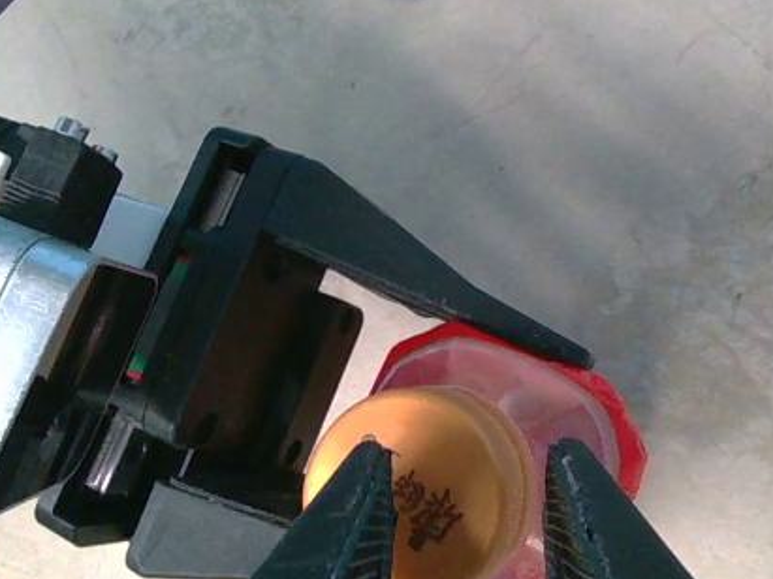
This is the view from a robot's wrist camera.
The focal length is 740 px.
Tell me the distance from the viewpoint to the orange cap. Give it in cm. Use a full sentence.
The camera sees the orange cap at a depth of 10.3 cm.
how much do i slide the jaws over and up or down so they're lined up on the orange cap
Give it in cm. Use a full sentence.
Pointing the fingers straight at the orange cap calls for a shift of 0.6 cm to the left and 0.8 cm down.
